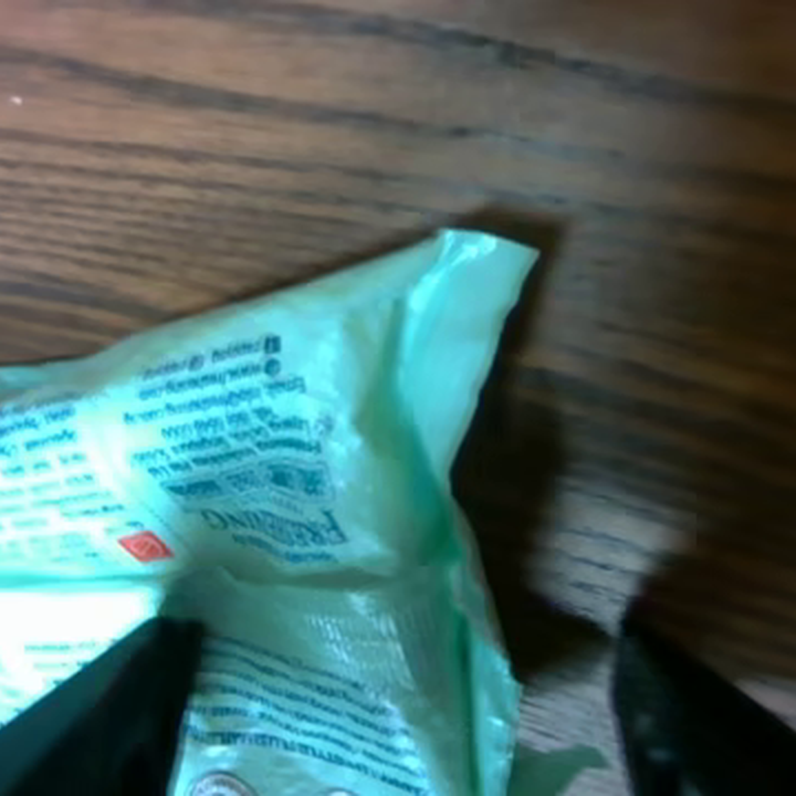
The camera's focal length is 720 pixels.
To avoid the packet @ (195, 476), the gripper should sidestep right.
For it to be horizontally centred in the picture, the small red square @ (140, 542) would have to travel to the right.
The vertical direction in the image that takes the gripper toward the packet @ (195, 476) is up.
